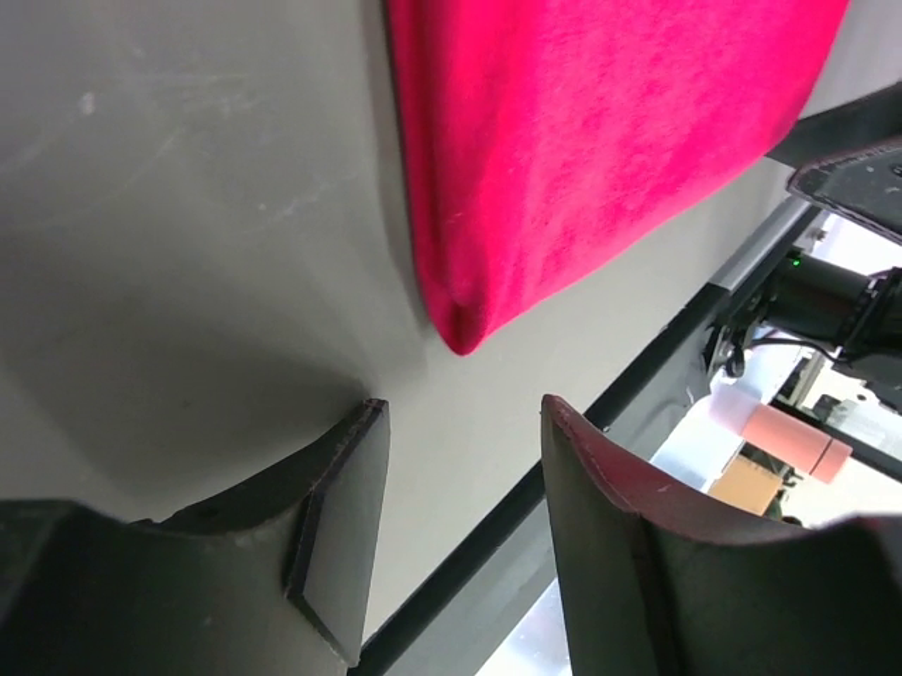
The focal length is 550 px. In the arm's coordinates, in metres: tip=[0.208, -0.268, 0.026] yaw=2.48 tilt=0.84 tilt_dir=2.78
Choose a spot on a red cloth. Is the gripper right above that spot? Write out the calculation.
Red cloth: pixel (568, 123)
Where the gripper would land: (417, 380)
Offset right in the picture ≈ 0.036 m
Offset up in the picture ≈ 0.067 m
Picture right, in the arm's axes = (cos(yaw), sin(yaw)) = (cos(2.48), sin(2.48)) = (-0.789, 0.614)
Picture up, in the arm's axes = (-sin(yaw), cos(yaw)) = (-0.614, -0.789)
Move = offset right · picture right + offset up · picture up = 0.036 · (-0.789, 0.614) + 0.067 · (-0.614, -0.789) = (-0.070, -0.031) m
New position = tip + move = (0.208, -0.268) + (-0.070, -0.031) = (0.138, -0.299) m
Length of the move = √((-0.070)² + (-0.031)²) = 0.077 m
Lined up (within 0.02 m)? 0.077 ≥ 0.02, so no
